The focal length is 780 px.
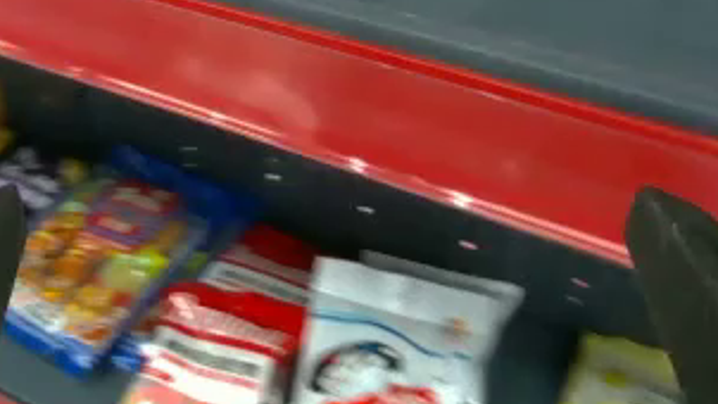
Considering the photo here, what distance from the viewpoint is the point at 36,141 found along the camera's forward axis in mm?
867

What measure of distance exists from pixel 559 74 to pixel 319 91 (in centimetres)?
7.3

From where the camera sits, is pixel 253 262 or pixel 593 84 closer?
pixel 593 84

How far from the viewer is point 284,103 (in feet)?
0.87

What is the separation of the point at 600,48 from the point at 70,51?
0.614 ft

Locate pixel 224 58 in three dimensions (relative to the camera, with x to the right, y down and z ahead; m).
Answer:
(-0.046, -0.049, 0.267)

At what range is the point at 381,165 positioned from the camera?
253 mm

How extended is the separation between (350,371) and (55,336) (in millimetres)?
246

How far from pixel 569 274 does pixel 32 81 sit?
0.58 meters

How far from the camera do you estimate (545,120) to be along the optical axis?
0.23m

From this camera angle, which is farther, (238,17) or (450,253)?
(450,253)

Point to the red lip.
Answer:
(334,74)

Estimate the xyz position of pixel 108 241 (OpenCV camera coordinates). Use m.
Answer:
(-0.230, 0.036, 0.701)

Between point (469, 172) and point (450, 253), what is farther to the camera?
point (450, 253)

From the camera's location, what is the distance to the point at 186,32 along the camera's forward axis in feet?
0.88

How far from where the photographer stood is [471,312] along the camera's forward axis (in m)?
0.65

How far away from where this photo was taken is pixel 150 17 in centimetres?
27.3

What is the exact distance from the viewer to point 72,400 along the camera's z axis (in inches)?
24.09
